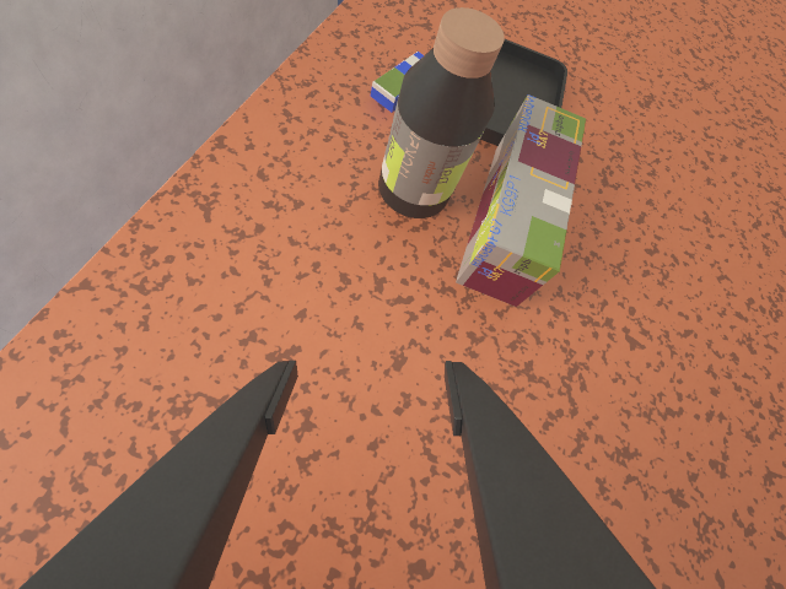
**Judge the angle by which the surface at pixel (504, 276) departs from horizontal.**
90 degrees

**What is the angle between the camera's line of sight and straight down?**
26 degrees

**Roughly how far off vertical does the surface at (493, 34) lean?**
90 degrees

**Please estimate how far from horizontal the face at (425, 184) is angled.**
90 degrees

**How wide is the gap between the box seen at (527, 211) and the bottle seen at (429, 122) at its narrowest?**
2.2 centimeters

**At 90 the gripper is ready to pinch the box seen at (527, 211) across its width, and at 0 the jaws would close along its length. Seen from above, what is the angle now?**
72 degrees

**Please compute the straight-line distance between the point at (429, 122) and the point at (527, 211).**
7.4 centimeters

